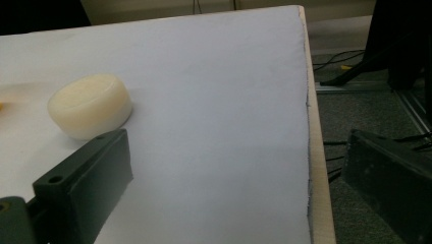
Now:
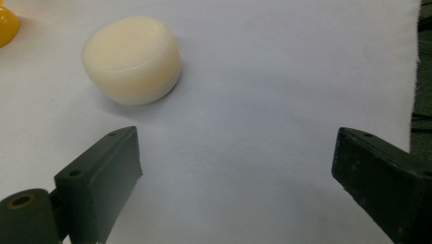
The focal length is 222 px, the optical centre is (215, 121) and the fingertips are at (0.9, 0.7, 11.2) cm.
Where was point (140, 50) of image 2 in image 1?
[93, 92]
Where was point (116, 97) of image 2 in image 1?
[77, 132]
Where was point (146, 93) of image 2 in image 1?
[100, 122]
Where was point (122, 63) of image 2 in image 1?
[79, 101]
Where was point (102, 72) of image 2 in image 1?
[62, 111]
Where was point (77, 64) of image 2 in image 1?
[47, 123]
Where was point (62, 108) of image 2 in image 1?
[30, 155]
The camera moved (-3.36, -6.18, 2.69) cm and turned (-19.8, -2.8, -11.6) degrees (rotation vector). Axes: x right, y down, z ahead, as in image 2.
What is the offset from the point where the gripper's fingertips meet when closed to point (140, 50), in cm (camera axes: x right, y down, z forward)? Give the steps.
Match in image 1: (93, 92)
Lens distortion: small
Without the rotation = (93, 92) rotated by (19.8, 2.8, 11.6) degrees = (109, -18)
Parallax in y = -18 − 50 = -68 px
Pixels from centre = -18 − 121 = -139 px
Depth = (focal length × move down − pixels from centre × move ahead) / parallax = (222 × (-6.18) − (-139) × 2.69) / (-68) = (-1371.96 − (-373.91)) / (-68) = -998.05 / (-68) = 14.7 cm
Right of the camera = (x − centre x) × depth / focal length = (140 − 215) × 14.7 / 222 = -5.0 cm
Down from the camera = (y − centre y) × depth / focal length = (50 − 121) × 14.7 / 222 = -4.7 cm
From the fingertips = (right, down, depth) − fingertips = (-5.0, -4.7, 14.7) − (0.9, 0.7, 11.2) = (-5.9, -5.4, 3.5) cm
Between the fingers? no
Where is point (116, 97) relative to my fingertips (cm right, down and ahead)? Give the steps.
Match in image 1: (77, 132)
Lens distortion: small
Without the rotation = (77, 132) rotated by (19.8, 2.8, 11.6) degrees = (92, 26)
Parallax in y = 26 − 97 = -71 px
Pixels from centre = 26 − 121 = -95 px
Depth = (focal length × move down − pixels from centre × move ahead) / parallax = (222 × (-6.18) − (-95) × 2.69) / (-71) = (-1371.96 − (-255.55)) / (-71) = -1116.41 / (-71) = 15.7 cm
Right of the camera = (x − centre x) × depth / focal length = (116 − 215) × 15.7 / 222 = -7.0 cm
Down from the camera = (y − centre y) × depth / focal length = (97 − 121) × 15.7 / 222 = -1.7 cm
From the fingertips = (right, down, depth) − fingertips = (-7.0, -1.7, 15.7) − (0.9, 0.7, 11.2) = (-7.9, -2.4, 4.5) cm
Between the fingers? no
